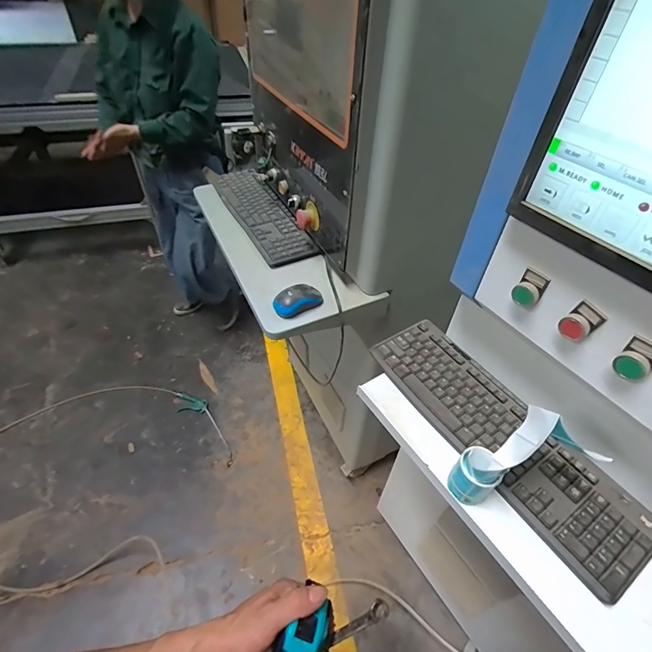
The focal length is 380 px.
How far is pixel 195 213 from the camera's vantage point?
1585 mm

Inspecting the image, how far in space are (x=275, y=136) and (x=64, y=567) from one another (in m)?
1.599

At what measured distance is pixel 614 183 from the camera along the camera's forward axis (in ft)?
1.137

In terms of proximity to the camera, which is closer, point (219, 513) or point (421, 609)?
point (421, 609)

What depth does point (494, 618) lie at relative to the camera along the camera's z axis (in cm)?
117.3

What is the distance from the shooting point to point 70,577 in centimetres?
133.1

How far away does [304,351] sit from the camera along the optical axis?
1495 mm

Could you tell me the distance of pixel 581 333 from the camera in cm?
42.7

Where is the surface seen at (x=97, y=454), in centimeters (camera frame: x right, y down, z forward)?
(-104.2, 58.5, 175.1)

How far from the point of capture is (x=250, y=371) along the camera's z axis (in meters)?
1.961

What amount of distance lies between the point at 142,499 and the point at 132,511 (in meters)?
0.053

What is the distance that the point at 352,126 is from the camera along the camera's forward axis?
0.572 metres

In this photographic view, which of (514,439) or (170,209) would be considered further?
(170,209)

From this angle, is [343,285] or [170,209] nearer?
[343,285]

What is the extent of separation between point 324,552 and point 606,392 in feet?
4.097

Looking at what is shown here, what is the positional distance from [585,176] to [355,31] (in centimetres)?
34.4

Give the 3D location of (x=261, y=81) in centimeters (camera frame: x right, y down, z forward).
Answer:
(-14.5, -55.2, 86.8)

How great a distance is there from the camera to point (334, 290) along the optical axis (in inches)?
30.64

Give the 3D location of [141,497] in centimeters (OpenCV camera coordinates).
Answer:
(-73.2, 68.2, 152.6)

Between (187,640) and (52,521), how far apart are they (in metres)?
1.498

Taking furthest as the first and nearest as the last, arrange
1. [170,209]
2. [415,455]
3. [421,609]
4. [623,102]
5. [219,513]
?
1. [170,209]
2. [219,513]
3. [421,609]
4. [415,455]
5. [623,102]

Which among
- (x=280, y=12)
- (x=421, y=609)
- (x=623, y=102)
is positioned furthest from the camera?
(x=421, y=609)

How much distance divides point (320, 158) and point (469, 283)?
37.2 centimetres
